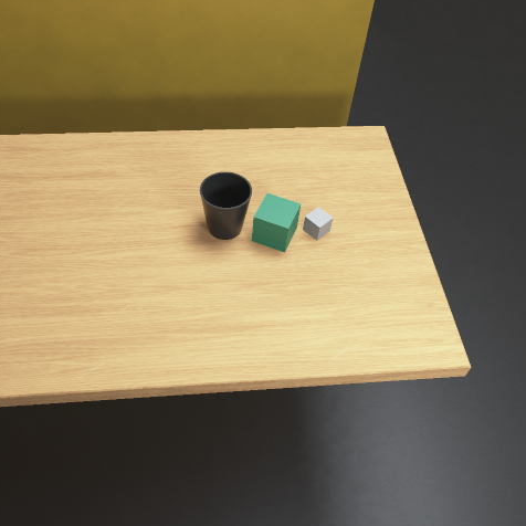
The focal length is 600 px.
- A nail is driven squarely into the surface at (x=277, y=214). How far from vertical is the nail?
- roughly 0 deg
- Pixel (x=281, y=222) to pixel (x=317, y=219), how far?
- roughly 7.4 centimetres
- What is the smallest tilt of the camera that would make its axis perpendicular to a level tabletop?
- roughly 38 deg
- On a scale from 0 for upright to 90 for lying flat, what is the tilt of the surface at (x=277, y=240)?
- roughly 0 deg
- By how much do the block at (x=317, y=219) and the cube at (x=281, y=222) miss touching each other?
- roughly 0.9 centimetres
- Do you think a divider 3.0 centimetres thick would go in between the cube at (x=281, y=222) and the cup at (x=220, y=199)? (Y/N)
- N
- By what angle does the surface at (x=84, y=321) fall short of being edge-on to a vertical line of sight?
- roughly 90 deg
